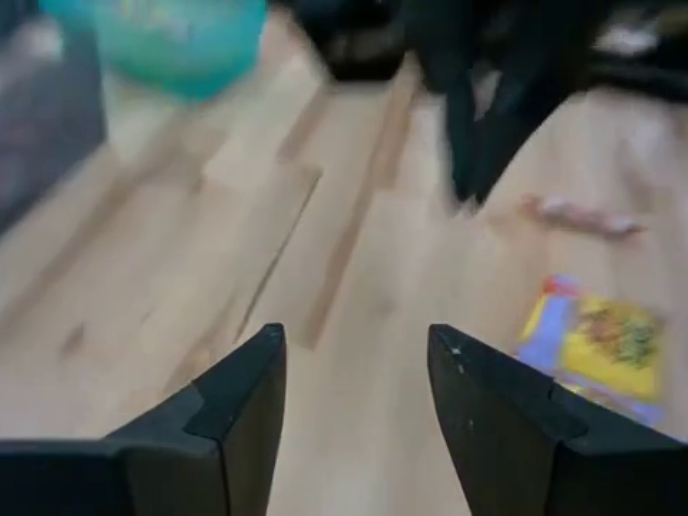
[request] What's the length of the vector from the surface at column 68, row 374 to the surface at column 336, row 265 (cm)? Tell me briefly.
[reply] Approximately 16.8 cm.
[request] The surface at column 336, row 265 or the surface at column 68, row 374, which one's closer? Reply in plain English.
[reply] The surface at column 68, row 374, by the look of it.
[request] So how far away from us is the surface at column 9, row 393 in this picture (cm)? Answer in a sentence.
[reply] It's 22.2 cm away.
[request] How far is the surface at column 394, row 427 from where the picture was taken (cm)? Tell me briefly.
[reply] 24.2 cm from the camera.
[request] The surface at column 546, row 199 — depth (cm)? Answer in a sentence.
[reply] I'd estimate 38.5 cm.
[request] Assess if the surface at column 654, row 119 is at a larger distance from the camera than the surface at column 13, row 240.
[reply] Yes.
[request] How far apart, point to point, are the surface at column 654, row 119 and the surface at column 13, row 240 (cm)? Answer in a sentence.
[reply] My estimate is 59.0 cm.
